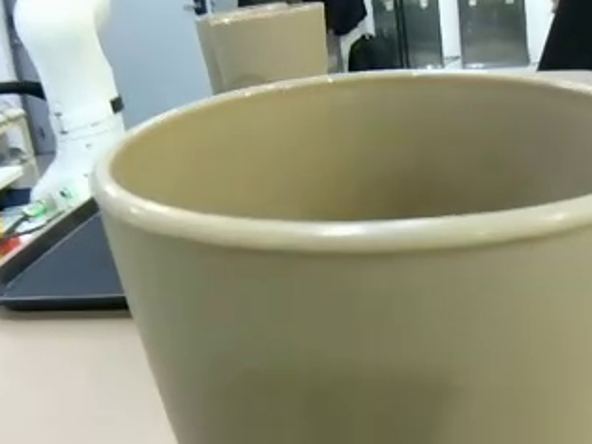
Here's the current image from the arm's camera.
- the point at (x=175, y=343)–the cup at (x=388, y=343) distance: 26 mm
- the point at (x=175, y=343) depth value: 76 mm
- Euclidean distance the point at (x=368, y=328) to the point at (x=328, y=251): 9 mm
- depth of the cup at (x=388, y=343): 64 mm
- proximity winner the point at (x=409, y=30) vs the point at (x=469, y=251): the point at (x=469, y=251)
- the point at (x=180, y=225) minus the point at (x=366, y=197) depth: -67 mm
